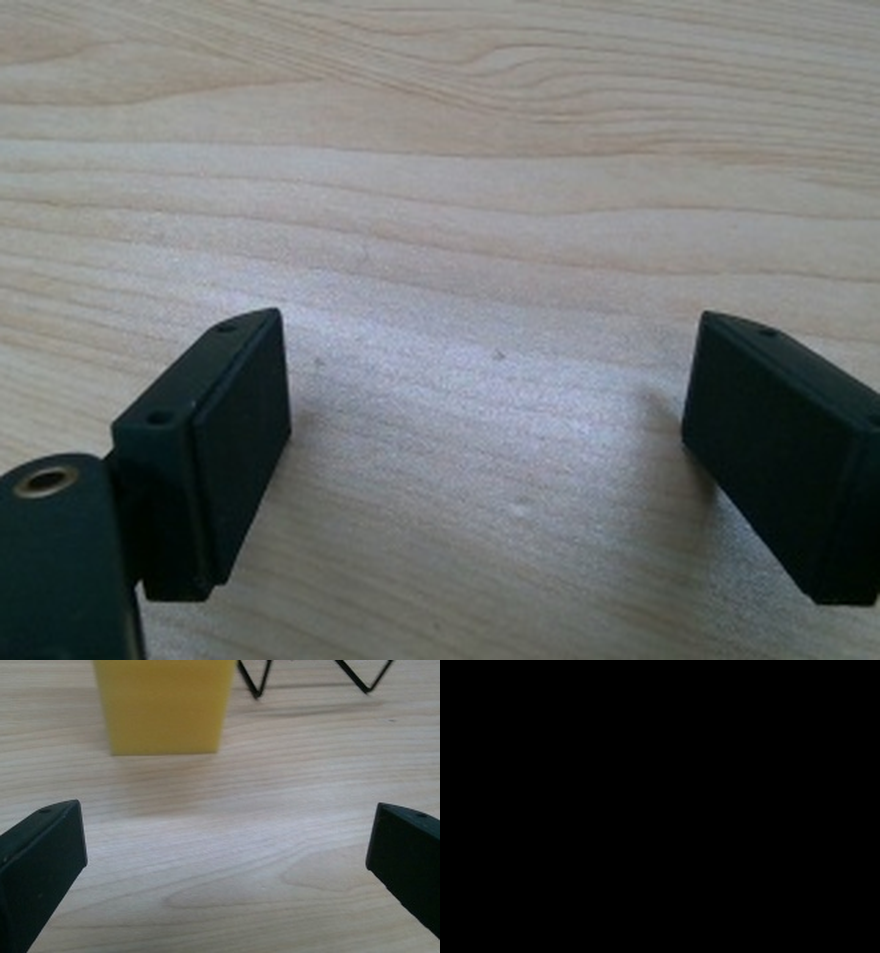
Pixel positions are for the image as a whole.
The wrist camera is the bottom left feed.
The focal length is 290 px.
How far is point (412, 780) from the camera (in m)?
0.20
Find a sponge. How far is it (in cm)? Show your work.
Location: (164, 689)
Endpoints: (100, 694), (229, 694)
Span in the image = 229 - 100 = 129 px
Physical span ≈ 6.7 cm
Depth = focal length × physical span / span in the image = 290 × 6.7 / 129 = 15.1 cm
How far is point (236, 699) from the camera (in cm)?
23.1
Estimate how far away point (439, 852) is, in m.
0.07
